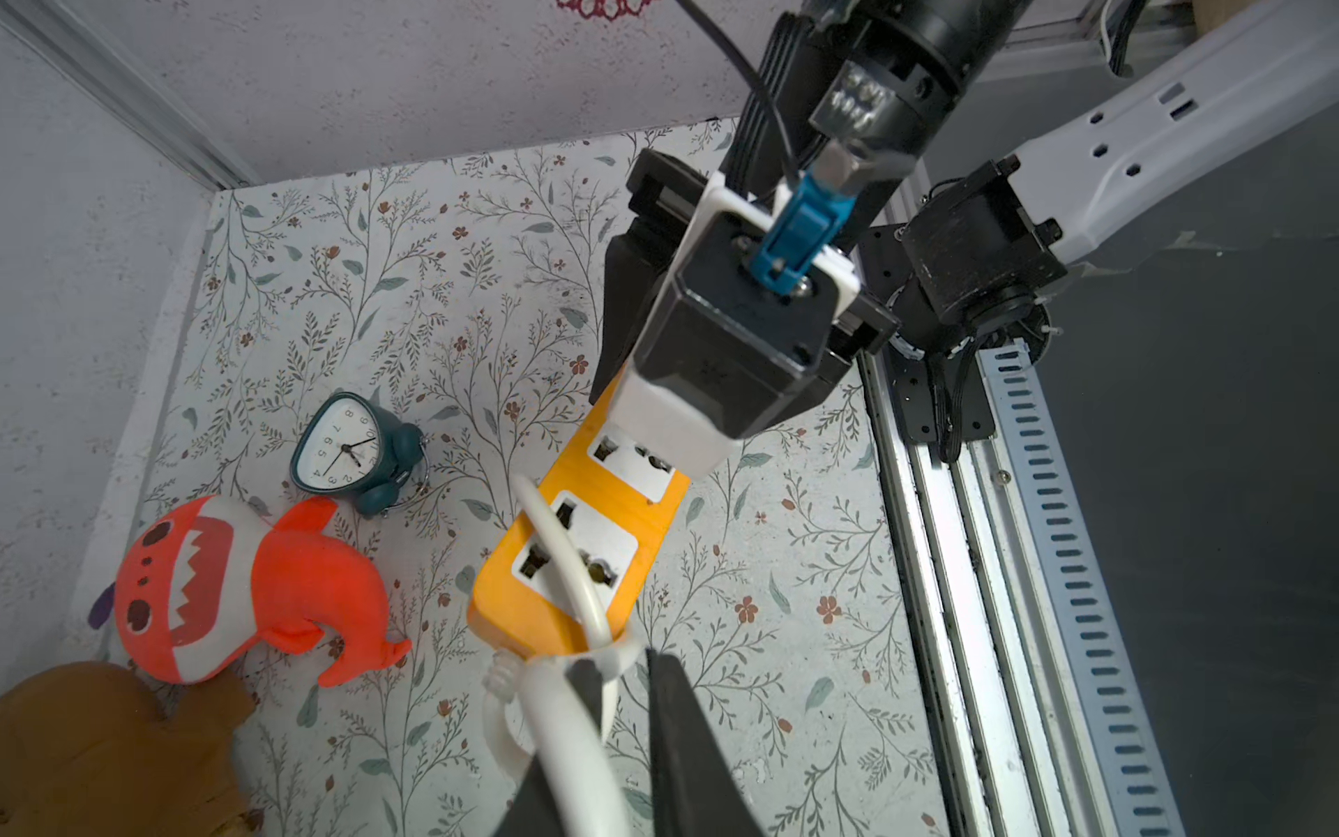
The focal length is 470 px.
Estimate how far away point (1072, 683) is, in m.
0.335
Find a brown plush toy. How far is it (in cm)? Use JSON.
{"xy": [104, 768], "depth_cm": 32.6}
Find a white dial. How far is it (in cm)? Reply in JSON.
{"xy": [341, 451], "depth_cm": 40.4}
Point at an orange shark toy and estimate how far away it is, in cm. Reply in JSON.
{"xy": [225, 582], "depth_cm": 34.1}
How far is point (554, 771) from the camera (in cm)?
6.1
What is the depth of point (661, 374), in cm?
11.1
